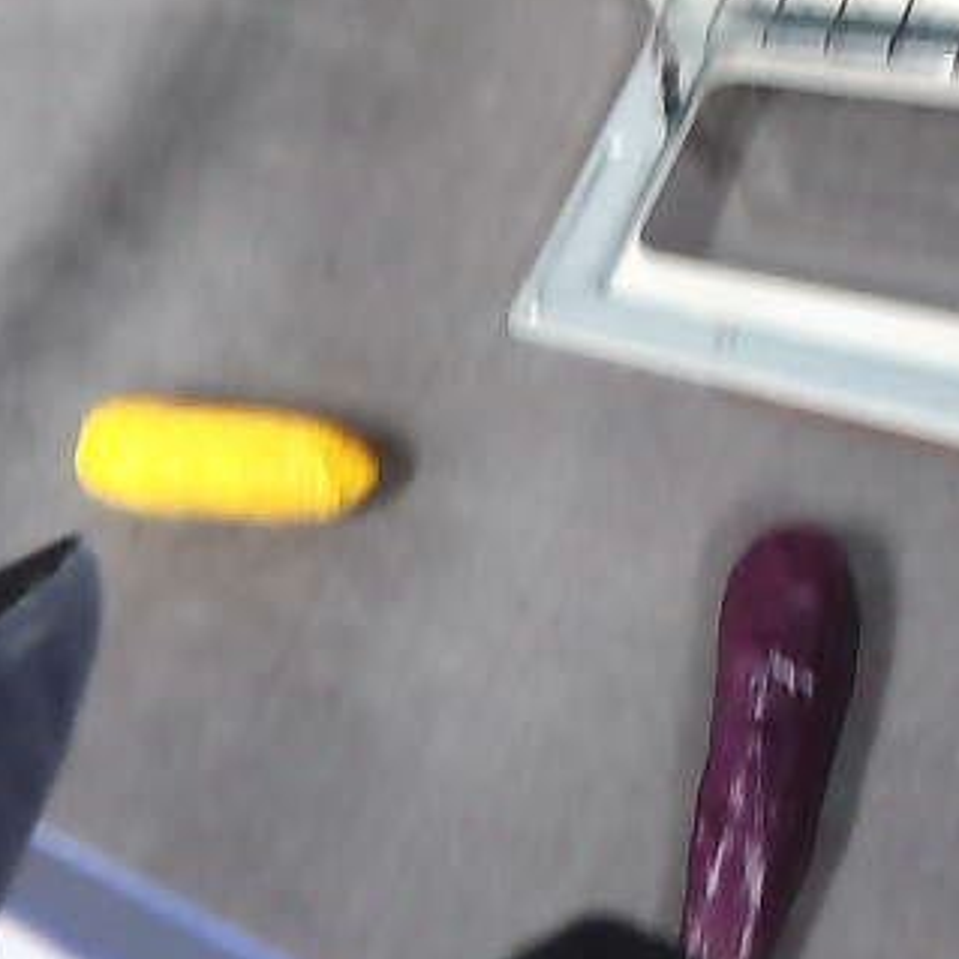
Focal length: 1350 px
Query: Setting something down next to the corn but not between the corn and the eggplant, which side of the corn should it go, right or left?
Result: Left.
Query: Suppose the robot picks up the corn, then the eggplant. Which way does its hand move between the picks, left or right?
Result: Right.
Query: If this photo were rotated 180 degrees, which would then sit nearer the top edge, the eggplant or the corn?
Result: The eggplant.
